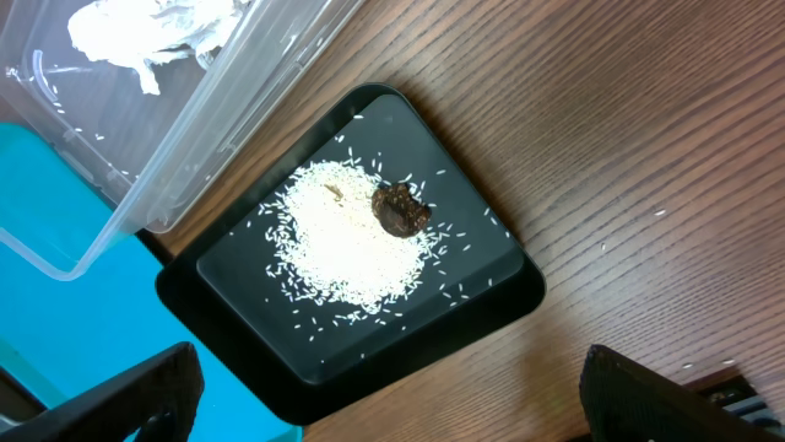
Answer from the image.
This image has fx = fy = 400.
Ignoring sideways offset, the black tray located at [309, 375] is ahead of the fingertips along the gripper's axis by 8.5 in.
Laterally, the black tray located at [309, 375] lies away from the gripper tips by 3.1 in left.
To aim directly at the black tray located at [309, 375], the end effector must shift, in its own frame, down.
